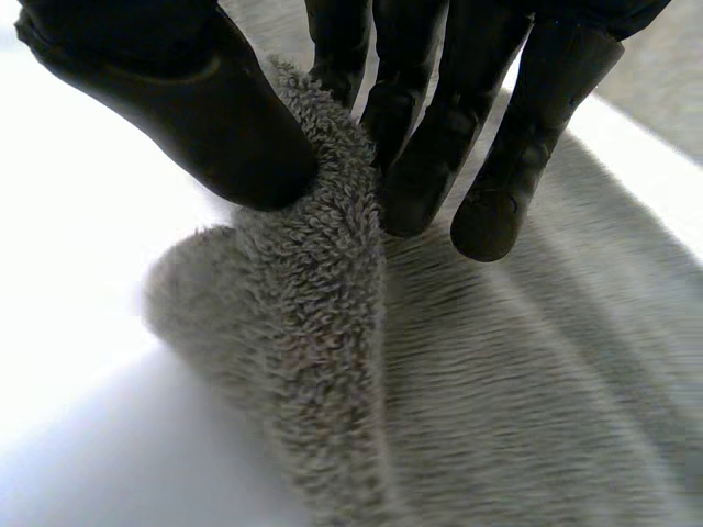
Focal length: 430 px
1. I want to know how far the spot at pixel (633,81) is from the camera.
0.637 m
